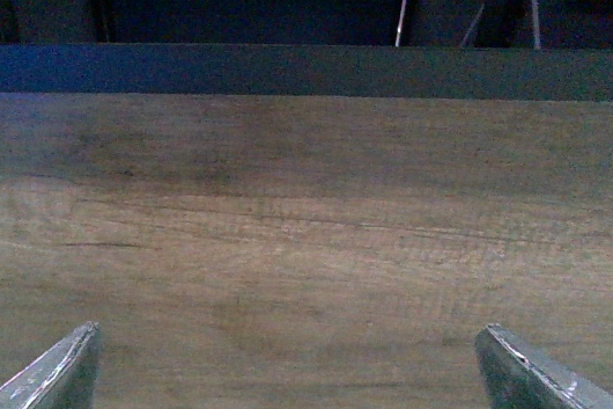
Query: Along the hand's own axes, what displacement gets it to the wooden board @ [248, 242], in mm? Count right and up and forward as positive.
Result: [-8, -97, 205]
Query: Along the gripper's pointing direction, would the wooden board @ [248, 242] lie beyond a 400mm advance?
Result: no
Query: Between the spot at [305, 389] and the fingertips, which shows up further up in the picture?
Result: the fingertips
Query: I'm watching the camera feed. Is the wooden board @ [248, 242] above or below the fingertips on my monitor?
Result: above
